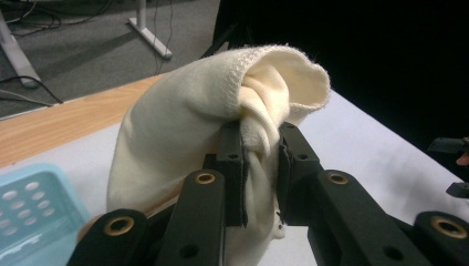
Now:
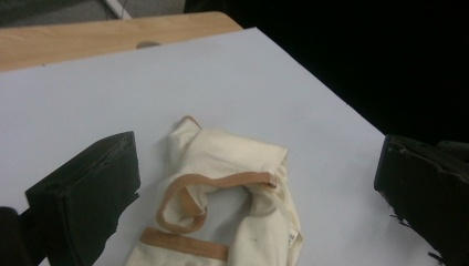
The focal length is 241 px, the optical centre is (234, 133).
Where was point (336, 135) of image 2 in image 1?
[360, 140]
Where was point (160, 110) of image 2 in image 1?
hidden
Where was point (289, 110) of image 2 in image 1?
[320, 124]
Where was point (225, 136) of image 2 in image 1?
hidden
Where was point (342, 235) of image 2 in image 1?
hidden
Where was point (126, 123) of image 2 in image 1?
hidden
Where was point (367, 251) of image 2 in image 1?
hidden
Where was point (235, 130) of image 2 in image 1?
hidden
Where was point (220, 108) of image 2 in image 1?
hidden
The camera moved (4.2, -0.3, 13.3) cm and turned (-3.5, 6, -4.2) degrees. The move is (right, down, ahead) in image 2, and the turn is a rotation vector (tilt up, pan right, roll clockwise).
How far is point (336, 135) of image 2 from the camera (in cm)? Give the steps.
Match in image 1: (360, 140)
Lens distortion: small
Corrected for the turn = (360, 140) rotated by (3.5, -6, 4.2) degrees = (329, 133)
Disparity in x = 329 − 336 = -7 px, too small to triangulate
Depth by eye ≈ 38.8 cm
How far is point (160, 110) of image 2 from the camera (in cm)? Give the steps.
Match in image 1: hidden, so can't triangulate
Depth by eye ≈ 28.1 cm
